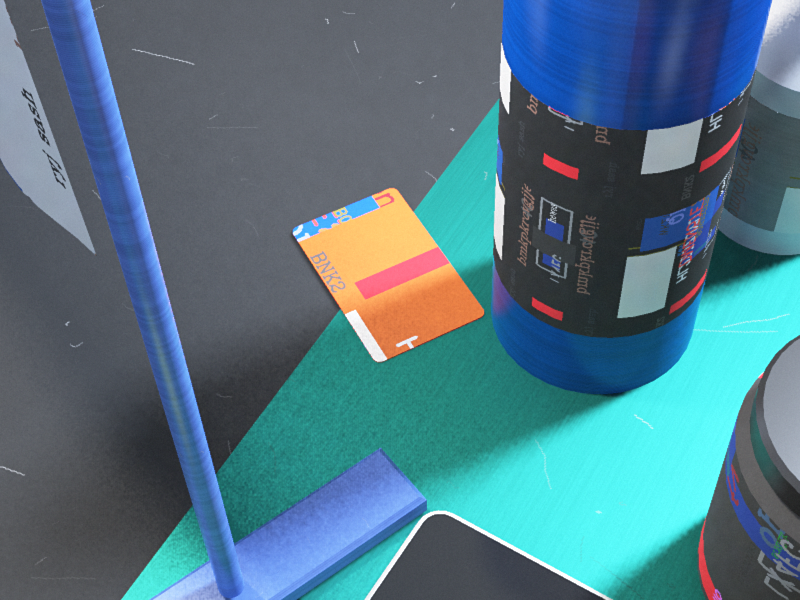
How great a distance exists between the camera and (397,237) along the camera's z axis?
0.623 metres

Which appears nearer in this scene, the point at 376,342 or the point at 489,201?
the point at 376,342

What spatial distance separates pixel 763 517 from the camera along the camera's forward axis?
0.433 m

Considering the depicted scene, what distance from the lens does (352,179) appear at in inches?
25.53

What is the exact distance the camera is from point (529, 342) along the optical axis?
1.839 feet

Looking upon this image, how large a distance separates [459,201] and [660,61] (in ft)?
0.728

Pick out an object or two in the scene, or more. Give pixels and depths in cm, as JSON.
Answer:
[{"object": "card", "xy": [387, 274], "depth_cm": 61.0}]

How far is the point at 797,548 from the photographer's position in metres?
0.426

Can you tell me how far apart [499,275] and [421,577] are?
0.414 feet

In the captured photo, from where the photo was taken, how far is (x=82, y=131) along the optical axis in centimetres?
31.4

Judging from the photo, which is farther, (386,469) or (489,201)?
(489,201)

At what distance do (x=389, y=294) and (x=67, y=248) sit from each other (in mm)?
151

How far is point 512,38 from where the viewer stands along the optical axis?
454 mm

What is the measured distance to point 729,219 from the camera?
2.004 feet

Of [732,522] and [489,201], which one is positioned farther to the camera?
[489,201]

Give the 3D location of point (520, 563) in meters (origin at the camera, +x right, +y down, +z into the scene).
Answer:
(0.045, 0.099, 0.514)

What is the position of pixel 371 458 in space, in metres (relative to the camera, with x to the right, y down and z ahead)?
(-0.011, 0.062, 0.539)

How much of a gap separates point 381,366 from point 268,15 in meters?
0.235
